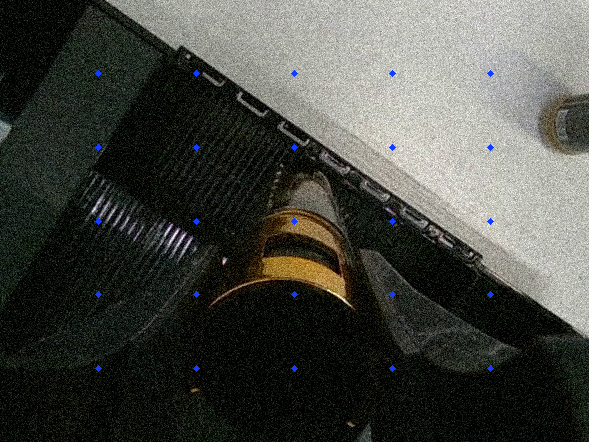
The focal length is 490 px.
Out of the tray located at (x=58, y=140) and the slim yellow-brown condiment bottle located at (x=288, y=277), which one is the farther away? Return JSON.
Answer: {"estimate": "tray"}
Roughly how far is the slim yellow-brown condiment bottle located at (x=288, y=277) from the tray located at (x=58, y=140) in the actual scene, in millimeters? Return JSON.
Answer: {"estimate_mm": 247}
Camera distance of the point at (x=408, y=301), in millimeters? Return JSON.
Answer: {"estimate_mm": 100}
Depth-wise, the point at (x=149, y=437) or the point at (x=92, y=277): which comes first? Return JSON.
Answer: {"estimate": "point at (x=149, y=437)"}
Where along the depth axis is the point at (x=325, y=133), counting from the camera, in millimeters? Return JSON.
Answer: {"estimate_mm": 309}
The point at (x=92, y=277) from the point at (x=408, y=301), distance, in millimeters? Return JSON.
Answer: {"estimate_mm": 257}
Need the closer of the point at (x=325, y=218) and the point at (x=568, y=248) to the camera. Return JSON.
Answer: {"estimate": "point at (x=325, y=218)"}
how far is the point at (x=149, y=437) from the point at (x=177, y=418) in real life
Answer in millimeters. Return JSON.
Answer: {"estimate_mm": 17}
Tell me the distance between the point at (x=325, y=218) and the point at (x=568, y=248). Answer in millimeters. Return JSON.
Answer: {"estimate_mm": 251}
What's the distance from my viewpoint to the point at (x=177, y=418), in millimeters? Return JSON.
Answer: {"estimate_mm": 102}
